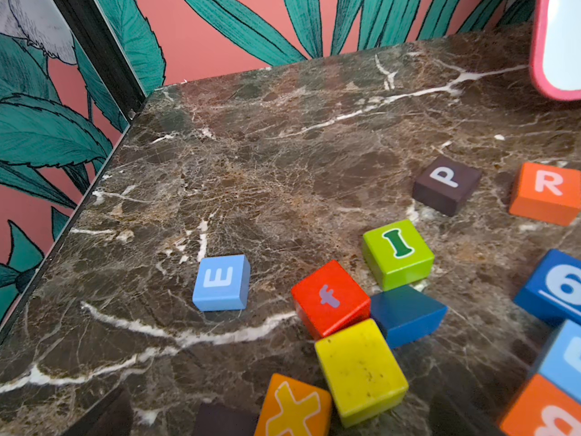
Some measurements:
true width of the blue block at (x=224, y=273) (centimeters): 3
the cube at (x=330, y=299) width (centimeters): 3
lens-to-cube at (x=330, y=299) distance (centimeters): 15
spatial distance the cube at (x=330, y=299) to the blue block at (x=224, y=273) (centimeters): 7
